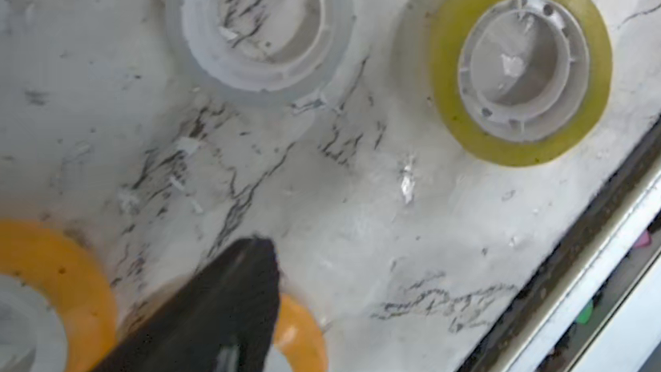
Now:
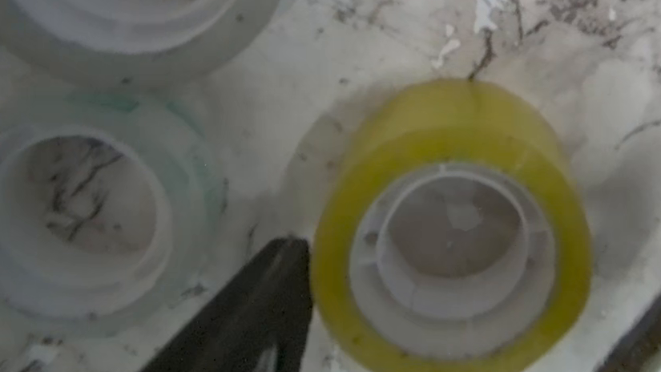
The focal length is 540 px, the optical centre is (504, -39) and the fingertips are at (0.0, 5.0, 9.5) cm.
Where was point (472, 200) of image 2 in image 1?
[520, 55]
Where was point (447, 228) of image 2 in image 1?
[501, 73]
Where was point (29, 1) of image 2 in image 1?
out of view
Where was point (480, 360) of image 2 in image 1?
[532, 144]
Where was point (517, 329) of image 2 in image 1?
[557, 127]
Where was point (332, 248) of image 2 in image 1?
[448, 48]
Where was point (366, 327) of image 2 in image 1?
[463, 110]
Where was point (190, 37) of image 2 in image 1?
out of view
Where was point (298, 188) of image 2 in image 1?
[403, 29]
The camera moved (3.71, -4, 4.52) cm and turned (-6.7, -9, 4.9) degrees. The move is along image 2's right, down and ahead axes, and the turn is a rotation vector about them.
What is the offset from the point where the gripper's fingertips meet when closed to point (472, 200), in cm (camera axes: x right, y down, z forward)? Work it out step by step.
Match in image 1: (520, 55)
Lens distortion: small
With the camera's turn undone = (520, 55) rotated by (6.7, 9, -4.9) degrees = (611, -13)
Parallax in y = -13 - 200 = -213 px
Pixels from centre = -13 - (-39) = 26 px
Depth = (focal length * move down - pixels from centre * move ahead) / parallax = (540 * (-4) - 26 * 4.52) / (-213) = (-2160 - 117.52) / (-213) = -2277.52 / (-213) = 10.7 cm
Right of the camera ~ -0.6 cm
Down from the camera ~ 4.4 cm
From the fingertips = (right, down, depth) - fingertips = (-0.6, 4.4, 10.7) - (0.0, 5.0, 9.5) = (-0.6, -0.6, 1.2) cm
If I closed now, would that point be between the fingertips? maybe
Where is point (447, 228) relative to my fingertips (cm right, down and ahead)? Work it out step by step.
Match in image 1: (501, 73)
Lens distortion: small
With the camera's turn undone = (501, 73) rotated by (6.7, 9, -4.9) degrees = (593, 6)
Parallax in y = 6 - 228 = -222 px
Pixels from centre = 6 - (-39) = 45 px
Depth = (focal length * move down - pixels from centre * move ahead) / parallax = (540 * (-4) - 45 * 4.52) / (-222) = (-2160 - 203.4) / (-222) = -2363.4 / (-222) = 10.6 cm
Right of the camera ~ -1.1 cm
Down from the camera ~ 4.9 cm
From the fingertips = (right, down, depth) - fingertips = (-1.1, 4.9, 10.6) - (0.0, 5.0, 9.5) = (-1.1, -0.1, 1.1) cm
If I closed now, would that point be between the fingertips? maybe
